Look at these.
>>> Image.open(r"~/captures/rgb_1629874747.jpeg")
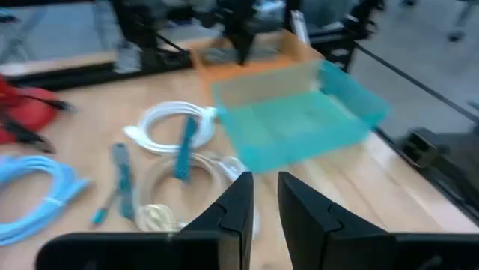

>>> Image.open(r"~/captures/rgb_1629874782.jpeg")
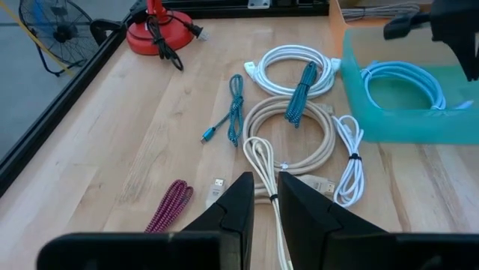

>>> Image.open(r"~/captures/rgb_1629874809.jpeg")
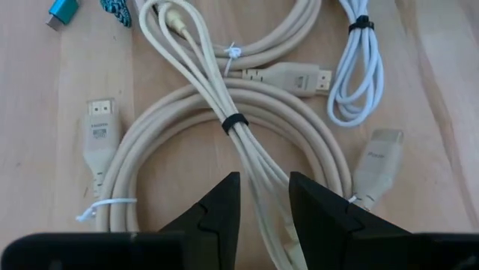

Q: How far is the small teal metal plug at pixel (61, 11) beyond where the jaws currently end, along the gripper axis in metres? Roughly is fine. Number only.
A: 0.08
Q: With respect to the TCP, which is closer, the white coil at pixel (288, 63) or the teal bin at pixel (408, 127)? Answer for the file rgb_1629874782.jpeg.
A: teal bin
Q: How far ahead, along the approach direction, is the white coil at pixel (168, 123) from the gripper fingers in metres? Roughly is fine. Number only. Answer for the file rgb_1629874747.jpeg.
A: 0.34
